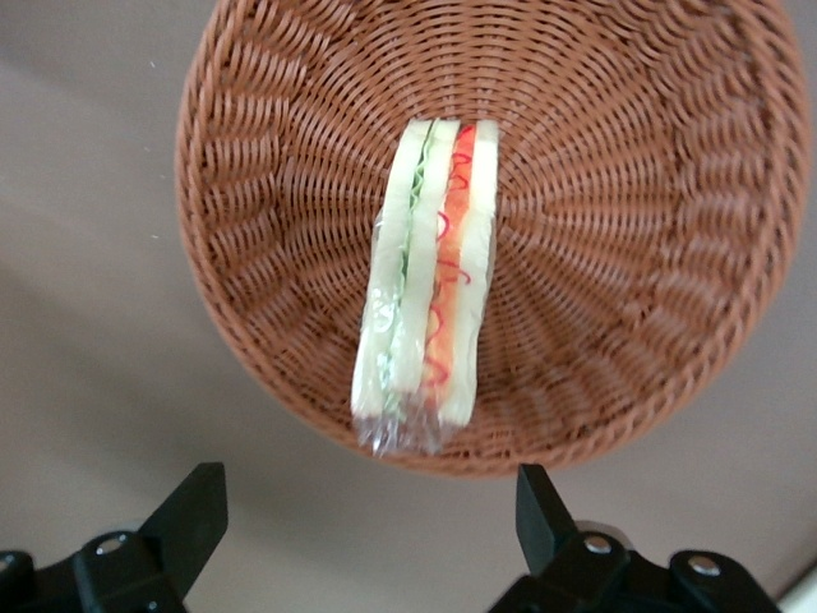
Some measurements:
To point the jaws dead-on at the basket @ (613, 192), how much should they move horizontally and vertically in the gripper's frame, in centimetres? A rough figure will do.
12 centimetres right and 10 centimetres up
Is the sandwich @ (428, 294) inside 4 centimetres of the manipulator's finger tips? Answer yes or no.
no
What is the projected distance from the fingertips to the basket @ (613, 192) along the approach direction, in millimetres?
113 millimetres
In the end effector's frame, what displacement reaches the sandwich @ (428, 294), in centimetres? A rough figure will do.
2 centimetres right, 5 centimetres up and 5 centimetres forward
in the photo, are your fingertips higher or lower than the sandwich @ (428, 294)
lower
